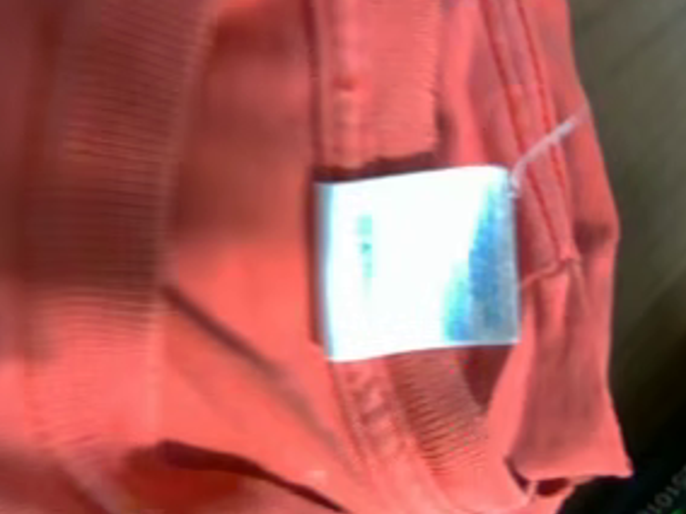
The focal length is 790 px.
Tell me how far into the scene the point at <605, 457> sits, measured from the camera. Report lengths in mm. 169 mm.
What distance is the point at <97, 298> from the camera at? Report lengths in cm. 12.8 cm.
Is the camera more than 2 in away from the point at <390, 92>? Yes.
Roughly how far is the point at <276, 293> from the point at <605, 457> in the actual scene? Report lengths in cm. 8.4 cm.
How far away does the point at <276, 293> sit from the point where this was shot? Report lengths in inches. 5.4 in.
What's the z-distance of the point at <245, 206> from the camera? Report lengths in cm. 13.5 cm.
